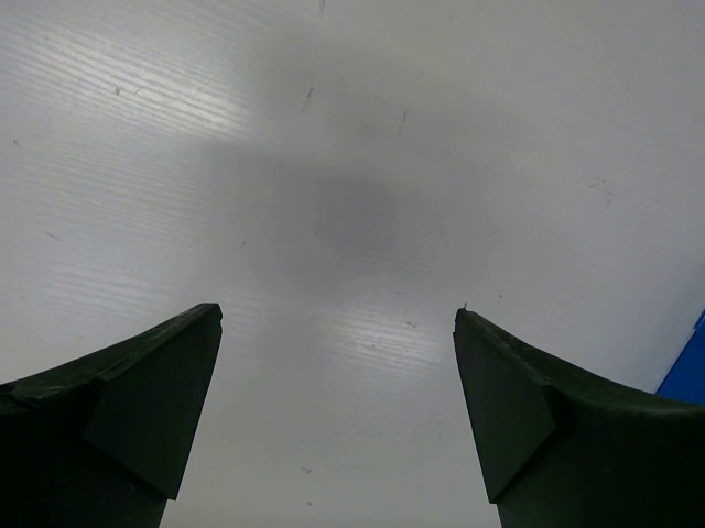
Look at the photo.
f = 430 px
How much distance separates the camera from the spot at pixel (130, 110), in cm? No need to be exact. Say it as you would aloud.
Twenty-five centimetres.
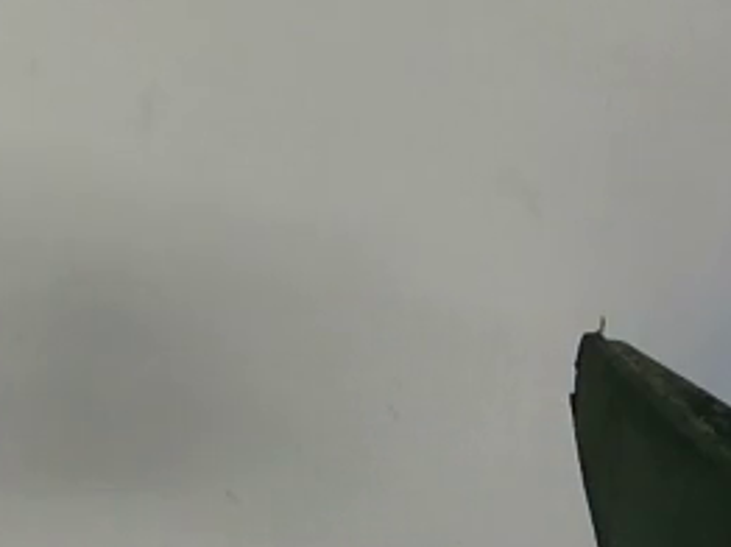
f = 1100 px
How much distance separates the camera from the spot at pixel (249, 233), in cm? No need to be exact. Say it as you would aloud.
Forty-three centimetres.
